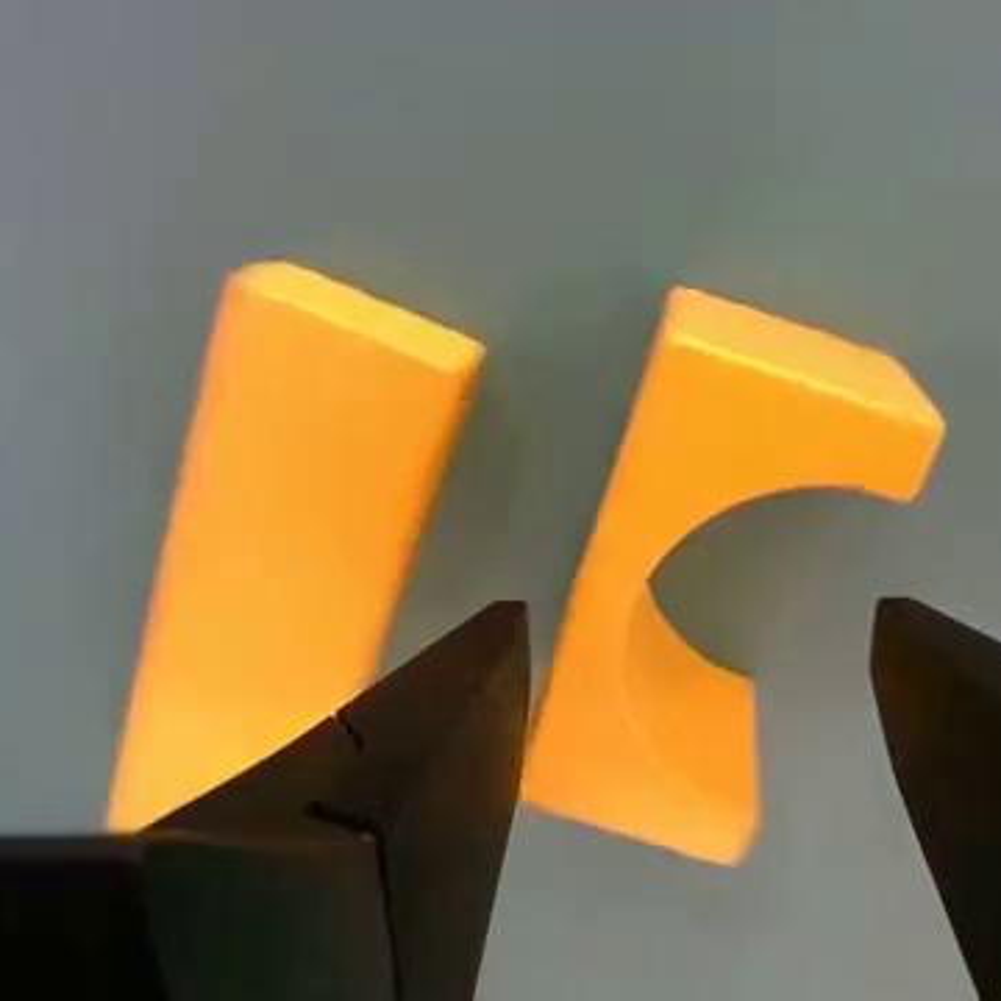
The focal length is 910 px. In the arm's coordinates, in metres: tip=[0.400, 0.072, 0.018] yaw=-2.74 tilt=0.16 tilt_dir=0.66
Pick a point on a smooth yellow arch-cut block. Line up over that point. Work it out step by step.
Smooth yellow arch-cut block: pixel (627, 529)
Spot straight below the gripper: (733, 568)
Offset right in the image: about -0.011 m
Offset up in the image: about 0.019 m
Image right, in the arm's axes = (cos(yaw), sin(yaw)) = (cos(-2.74), sin(-2.74)) = (-0.920, -0.391)
Image up, in the arm's axes = (-sin(yaw), cos(yaw)) = (0.391, -0.920)
Move = offset right * image right + offset up * image up = -0.011 * (-0.920, -0.391) + 0.019 * (0.391, -0.920) = (0.018, -0.013) m
New position = tip + move = (0.400, 0.072) + (0.018, -0.013) = (0.418, 0.059) m
Length of the move = sqrt(0.018^2 + (-0.013)^2) = 0.022 m
Lined up before the move (within 0.02 m)? 0.022 >= 0.02, so no
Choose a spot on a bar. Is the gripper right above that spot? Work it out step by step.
Bar: pixel (285, 543)
Spot straight below the gripper: (733, 568)
Offset right in the image: about -0.057 m
Offset up in the image: about 0.009 m
Image right, in the arm's axes = (cos(yaw), sin(yaw)) = (cos(-2.74), sin(-2.74)) = (-0.920, -0.391)
Image up, in the arm's axes = (-sin(yaw), cos(yaw)) = (0.391, -0.920)
Move = offset right * image right + offset up * image up = -0.057 * (-0.920, -0.391) + 0.009 * (0.391, -0.920) = (0.056, 0.014) m
New position = tip + move = (0.400, 0.072) + (0.056, 0.014) = (0.456, 0.086) m
Length of the move = sqrt(0.056^2 + 0.014^2) = 0.058 m
Lined up (within 0.02 m)? 0.058 >= 0.02, so no
